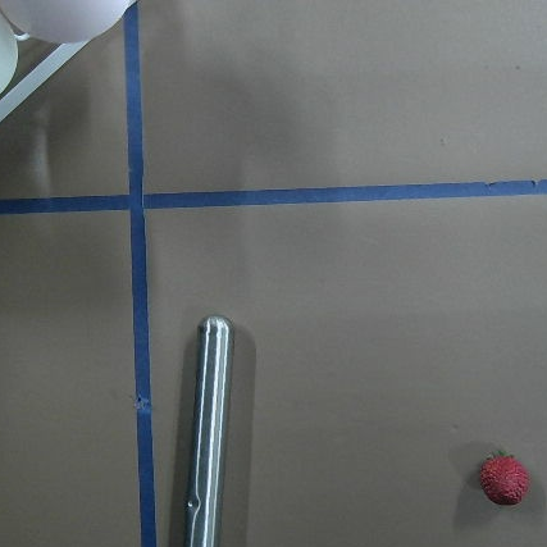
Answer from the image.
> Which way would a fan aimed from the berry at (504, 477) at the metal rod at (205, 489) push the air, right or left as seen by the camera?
left
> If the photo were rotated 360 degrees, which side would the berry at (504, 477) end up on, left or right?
right
